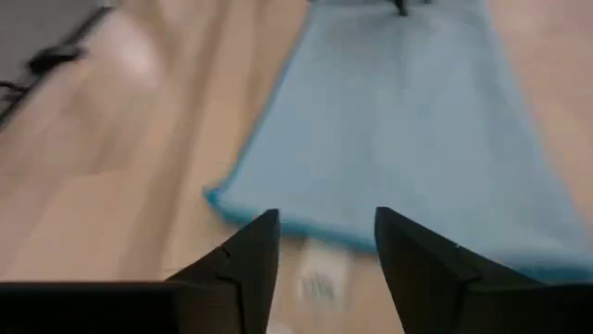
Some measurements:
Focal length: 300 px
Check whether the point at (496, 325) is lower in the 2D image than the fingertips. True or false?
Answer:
True
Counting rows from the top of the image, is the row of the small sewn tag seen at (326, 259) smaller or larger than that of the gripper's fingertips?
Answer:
Larger
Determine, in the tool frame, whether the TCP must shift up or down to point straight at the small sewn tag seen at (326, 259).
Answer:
Down
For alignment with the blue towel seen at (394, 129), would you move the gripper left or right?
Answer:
Right
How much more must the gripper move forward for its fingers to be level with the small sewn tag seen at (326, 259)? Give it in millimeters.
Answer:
40mm
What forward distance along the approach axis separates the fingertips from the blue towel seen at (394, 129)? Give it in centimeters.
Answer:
12.6cm
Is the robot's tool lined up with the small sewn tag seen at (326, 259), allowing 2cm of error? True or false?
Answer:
False
